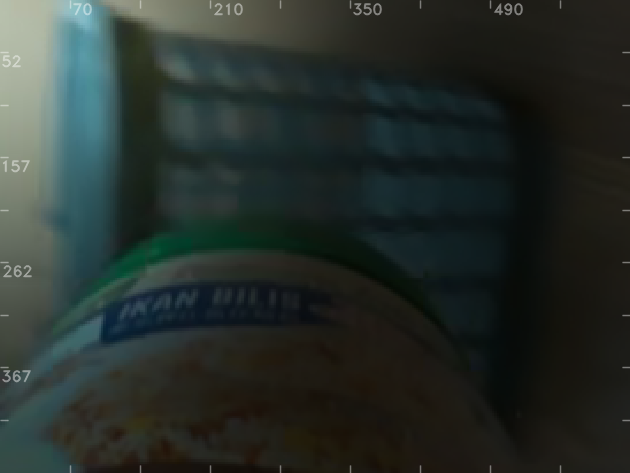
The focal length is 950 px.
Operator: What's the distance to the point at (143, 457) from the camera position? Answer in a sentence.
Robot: It's 72 mm away.
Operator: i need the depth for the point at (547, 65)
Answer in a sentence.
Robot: I'd estimate 585 mm.
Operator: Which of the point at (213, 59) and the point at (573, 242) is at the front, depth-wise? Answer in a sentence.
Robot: The point at (213, 59) is closer to the camera.
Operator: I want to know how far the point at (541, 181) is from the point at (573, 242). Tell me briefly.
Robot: About 40 mm.
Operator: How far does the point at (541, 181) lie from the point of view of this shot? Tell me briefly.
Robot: Estimated at 571 mm.
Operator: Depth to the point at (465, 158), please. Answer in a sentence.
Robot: That's 538 mm.
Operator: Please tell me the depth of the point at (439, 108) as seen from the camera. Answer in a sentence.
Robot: The point at (439, 108) sits about 539 mm away.
